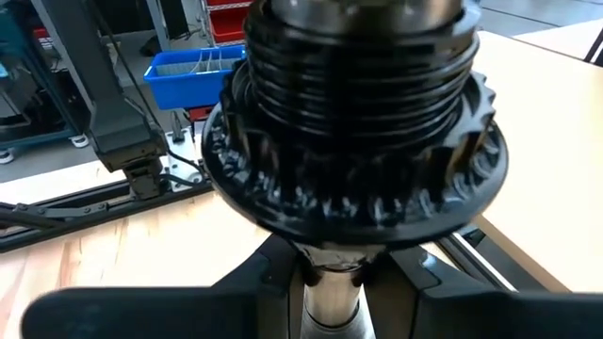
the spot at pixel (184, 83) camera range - 174 cm
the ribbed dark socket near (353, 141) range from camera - 6 cm
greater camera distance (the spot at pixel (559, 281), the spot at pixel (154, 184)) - the spot at pixel (154, 184)
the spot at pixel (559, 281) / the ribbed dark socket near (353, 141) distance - 44 cm
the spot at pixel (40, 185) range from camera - 55 cm
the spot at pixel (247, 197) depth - 6 cm
